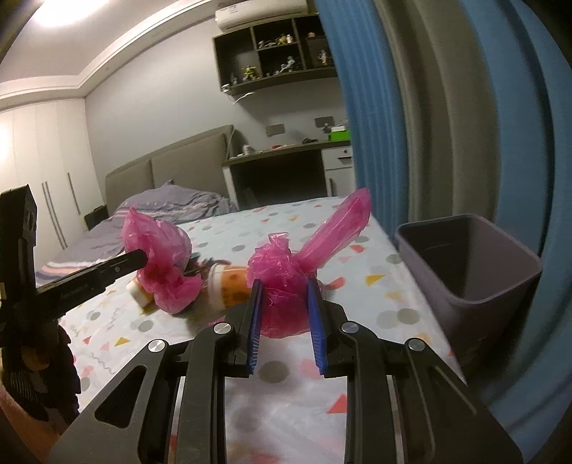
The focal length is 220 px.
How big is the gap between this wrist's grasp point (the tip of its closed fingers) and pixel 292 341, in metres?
0.150

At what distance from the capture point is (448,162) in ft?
1.301

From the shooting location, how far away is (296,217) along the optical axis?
623mm

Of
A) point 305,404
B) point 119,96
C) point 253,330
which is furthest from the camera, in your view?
point 119,96

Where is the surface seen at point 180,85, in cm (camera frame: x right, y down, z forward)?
(-107.2, -153.5, 171.0)

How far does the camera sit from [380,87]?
598 millimetres

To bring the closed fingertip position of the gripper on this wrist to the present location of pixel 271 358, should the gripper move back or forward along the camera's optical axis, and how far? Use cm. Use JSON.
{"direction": "forward", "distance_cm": 9.8}

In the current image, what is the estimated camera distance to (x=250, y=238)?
557mm

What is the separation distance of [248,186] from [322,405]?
1.810m

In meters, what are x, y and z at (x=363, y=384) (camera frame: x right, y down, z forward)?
(0.022, 0.042, 0.049)

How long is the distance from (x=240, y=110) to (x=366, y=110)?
1.386 meters

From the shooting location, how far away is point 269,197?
1.872 metres

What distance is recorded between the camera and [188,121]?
1875mm

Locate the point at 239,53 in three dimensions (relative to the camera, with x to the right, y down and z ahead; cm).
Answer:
(-41.3, -166.7, 149.4)

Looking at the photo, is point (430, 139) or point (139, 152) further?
point (139, 152)

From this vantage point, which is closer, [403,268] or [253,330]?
[253,330]

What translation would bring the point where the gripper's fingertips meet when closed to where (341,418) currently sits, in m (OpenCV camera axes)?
(0.050, 0.131, 0.016)

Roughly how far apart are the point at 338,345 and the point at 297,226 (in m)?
0.505

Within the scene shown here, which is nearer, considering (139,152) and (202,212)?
(202,212)

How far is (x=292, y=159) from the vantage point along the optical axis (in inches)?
65.03

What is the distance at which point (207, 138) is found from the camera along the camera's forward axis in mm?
1787

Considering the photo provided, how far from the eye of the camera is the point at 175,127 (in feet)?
6.250

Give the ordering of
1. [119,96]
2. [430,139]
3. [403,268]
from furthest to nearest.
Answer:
1. [119,96]
2. [430,139]
3. [403,268]

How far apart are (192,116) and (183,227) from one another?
1.678m

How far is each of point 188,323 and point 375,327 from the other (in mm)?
266

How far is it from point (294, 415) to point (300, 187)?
1.678 metres

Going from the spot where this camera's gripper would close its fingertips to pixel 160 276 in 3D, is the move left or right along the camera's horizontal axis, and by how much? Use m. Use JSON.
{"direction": "left", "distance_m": 0.128}
